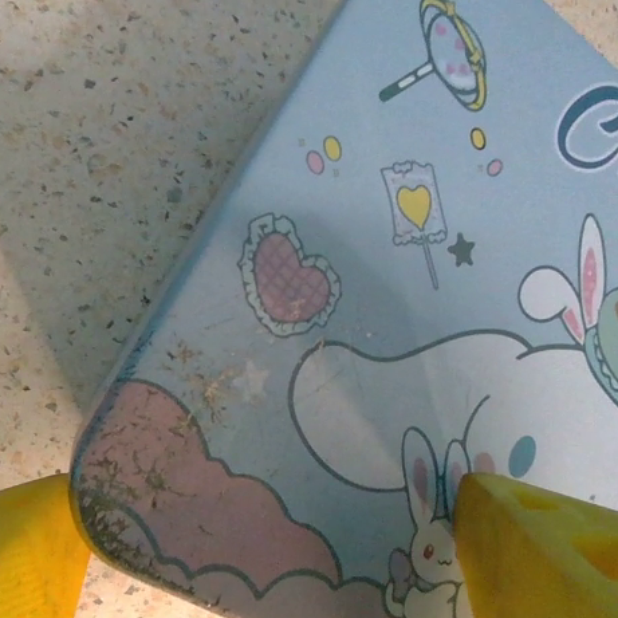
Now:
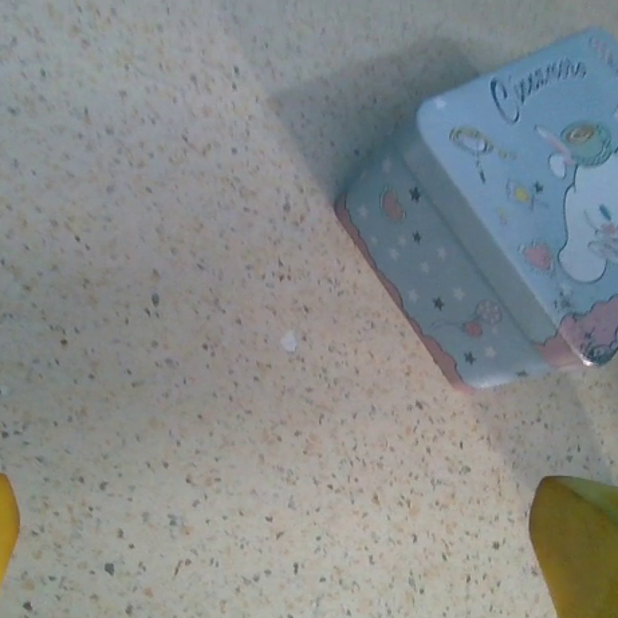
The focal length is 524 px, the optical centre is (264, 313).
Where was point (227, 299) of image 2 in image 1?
[35, 367]
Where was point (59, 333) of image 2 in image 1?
out of view
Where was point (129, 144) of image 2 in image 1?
out of view
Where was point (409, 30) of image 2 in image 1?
out of view
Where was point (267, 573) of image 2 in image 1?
out of view
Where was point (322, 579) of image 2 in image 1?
out of view
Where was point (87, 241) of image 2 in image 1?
out of view
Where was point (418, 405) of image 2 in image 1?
hidden
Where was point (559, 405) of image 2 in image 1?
hidden
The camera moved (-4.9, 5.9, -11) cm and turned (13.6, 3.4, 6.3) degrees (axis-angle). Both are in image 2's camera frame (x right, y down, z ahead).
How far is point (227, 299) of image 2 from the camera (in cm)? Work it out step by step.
Match in image 1: (35, 367)
Lens distortion: small
Without the rotation = (35, 367) rotated by (-13.6, -3.4, -6.3) degrees = (-4, 532)
Shift in y = 532 − 299 = 233 px
Pixels from centre = 532 − 313 = 219 px
Depth = (focal length × move down − pixels from centre × move ahead) / shift = (524 × 5.9 − 219 × (-11)) / 233 = (3091.6 − (-2409)) / 233 = 5500.6 / 233 = 23.6 cm
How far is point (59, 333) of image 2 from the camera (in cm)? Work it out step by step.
Match in image 1: out of view, so can't triangulate
Depth ≈ 20.6 cm
